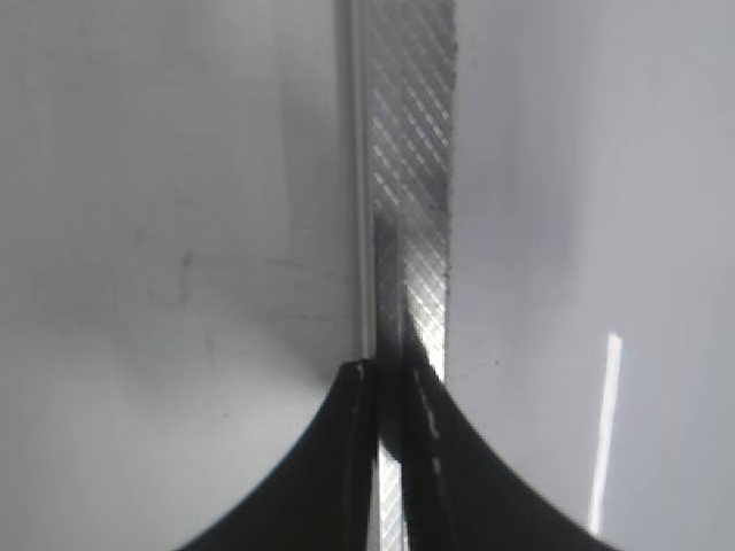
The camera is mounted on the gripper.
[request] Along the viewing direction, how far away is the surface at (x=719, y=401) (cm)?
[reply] Somewhere near 14.8 cm.
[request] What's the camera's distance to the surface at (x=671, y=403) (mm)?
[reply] About 144 mm.
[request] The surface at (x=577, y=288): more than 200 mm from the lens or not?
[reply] No.
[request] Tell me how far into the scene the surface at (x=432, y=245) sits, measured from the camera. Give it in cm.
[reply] Maybe 10.5 cm.
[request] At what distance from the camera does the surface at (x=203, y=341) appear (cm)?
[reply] Maybe 10.7 cm.
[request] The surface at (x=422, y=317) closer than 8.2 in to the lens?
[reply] Yes.
